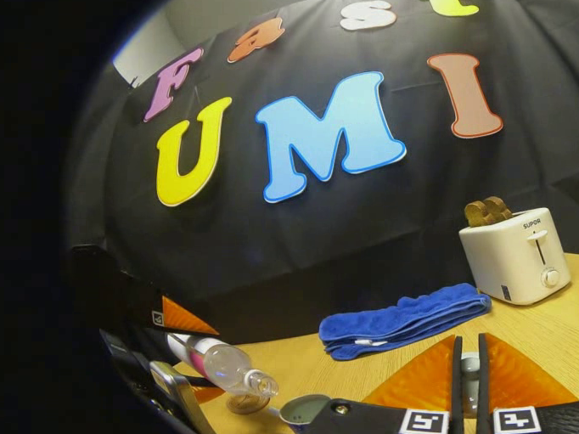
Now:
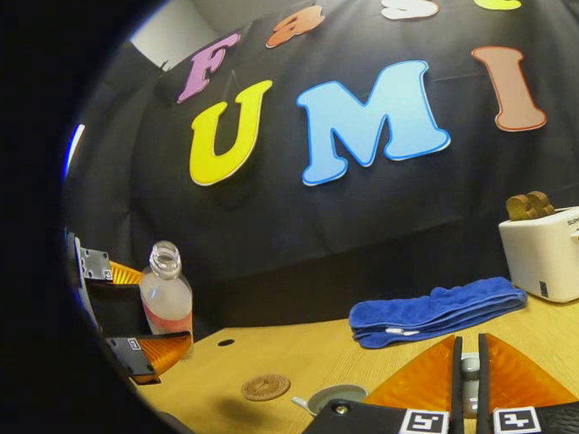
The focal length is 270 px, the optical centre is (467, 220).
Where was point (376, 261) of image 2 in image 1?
[341, 274]
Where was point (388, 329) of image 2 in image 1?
[357, 341]
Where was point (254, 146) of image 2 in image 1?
[216, 165]
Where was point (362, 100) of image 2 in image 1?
[319, 114]
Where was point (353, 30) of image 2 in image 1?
[312, 42]
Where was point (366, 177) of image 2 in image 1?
[325, 191]
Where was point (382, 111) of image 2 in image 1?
[339, 125]
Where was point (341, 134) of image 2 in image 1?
[300, 150]
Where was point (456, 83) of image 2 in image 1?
[412, 93]
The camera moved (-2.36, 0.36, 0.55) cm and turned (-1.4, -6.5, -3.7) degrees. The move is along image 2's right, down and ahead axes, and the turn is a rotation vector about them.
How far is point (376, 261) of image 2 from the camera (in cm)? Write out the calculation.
Match in image 1: (341, 274)
Lens distortion: too large to triangulate
Depth by eye: about 63.8 cm
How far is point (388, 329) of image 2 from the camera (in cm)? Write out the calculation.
Match in image 1: (357, 341)
Lens distortion: too large to triangulate
Depth by eye: about 44.5 cm
